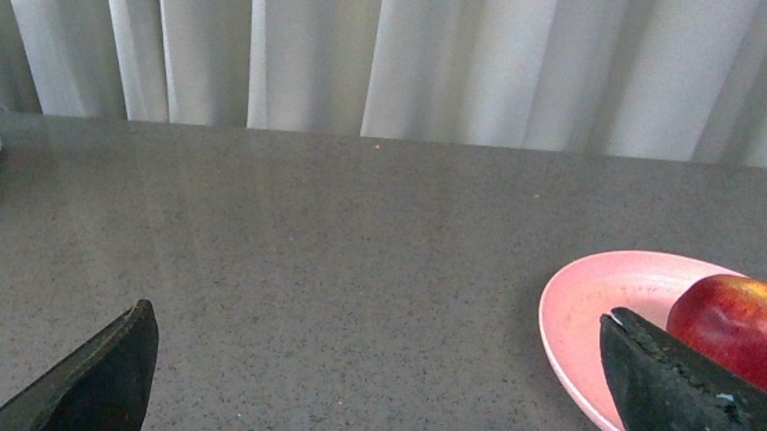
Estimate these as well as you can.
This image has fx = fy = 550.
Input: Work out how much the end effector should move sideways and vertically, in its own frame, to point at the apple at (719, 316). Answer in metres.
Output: right by 0.249, down by 0.170
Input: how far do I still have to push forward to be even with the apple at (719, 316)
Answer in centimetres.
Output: 19.5
